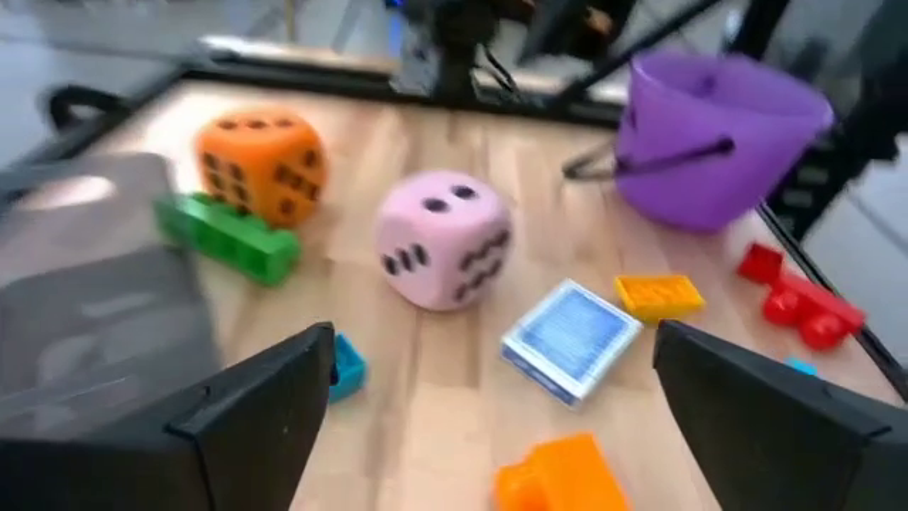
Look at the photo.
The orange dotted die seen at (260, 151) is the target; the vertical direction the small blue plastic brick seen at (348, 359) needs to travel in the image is up.
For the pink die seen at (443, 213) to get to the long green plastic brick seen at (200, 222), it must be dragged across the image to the left.
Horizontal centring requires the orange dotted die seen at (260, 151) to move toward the right.
